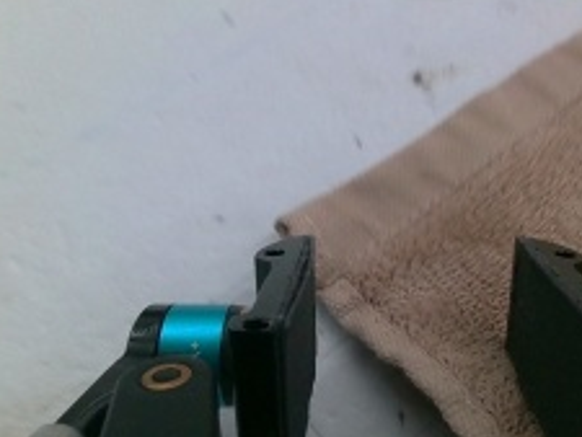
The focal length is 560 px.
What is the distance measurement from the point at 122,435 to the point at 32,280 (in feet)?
0.25

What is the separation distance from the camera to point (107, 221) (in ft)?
0.43

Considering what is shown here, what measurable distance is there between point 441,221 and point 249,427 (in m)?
0.06

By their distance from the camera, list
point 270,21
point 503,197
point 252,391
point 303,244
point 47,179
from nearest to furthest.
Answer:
point 252,391, point 303,244, point 503,197, point 47,179, point 270,21

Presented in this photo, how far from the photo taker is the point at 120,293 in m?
0.12

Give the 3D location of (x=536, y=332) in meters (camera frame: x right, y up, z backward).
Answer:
(0.038, -0.018, -0.082)

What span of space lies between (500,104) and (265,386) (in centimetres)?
10.6

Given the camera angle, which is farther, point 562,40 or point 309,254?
point 562,40

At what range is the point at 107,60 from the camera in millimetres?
159

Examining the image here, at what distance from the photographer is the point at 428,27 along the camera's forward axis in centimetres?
16.0

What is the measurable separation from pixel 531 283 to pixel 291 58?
0.10m

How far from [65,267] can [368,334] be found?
7.0 cm

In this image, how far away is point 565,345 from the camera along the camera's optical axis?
0.07 metres

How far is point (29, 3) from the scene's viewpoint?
172 millimetres

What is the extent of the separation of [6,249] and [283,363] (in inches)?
3.35

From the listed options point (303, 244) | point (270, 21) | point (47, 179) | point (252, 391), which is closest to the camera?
point (252, 391)

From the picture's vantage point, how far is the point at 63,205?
0.14 m

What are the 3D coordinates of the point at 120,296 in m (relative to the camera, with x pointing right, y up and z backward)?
(-0.035, -0.017, -0.122)

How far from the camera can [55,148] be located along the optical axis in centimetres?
14.4

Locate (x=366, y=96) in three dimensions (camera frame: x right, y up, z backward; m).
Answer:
(0.020, 0.032, -0.148)

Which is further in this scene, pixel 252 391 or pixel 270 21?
pixel 270 21

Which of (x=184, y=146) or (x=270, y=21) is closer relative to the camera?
(x=184, y=146)

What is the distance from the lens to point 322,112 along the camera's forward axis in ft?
0.48
